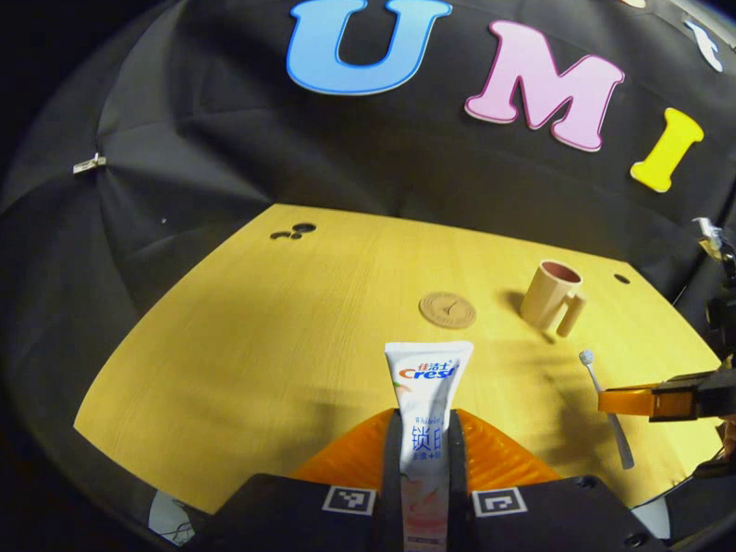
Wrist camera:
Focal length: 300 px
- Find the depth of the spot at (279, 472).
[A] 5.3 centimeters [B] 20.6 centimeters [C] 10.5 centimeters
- [B]
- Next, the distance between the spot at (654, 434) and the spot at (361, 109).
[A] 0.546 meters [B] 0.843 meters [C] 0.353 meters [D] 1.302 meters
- [B]
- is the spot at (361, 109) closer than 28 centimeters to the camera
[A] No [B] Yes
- [A]
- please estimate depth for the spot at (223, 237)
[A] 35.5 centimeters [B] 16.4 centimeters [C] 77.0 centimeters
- [C]
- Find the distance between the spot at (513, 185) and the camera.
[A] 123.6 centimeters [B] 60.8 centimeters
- [B]
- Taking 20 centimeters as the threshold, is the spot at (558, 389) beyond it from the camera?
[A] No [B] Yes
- [B]
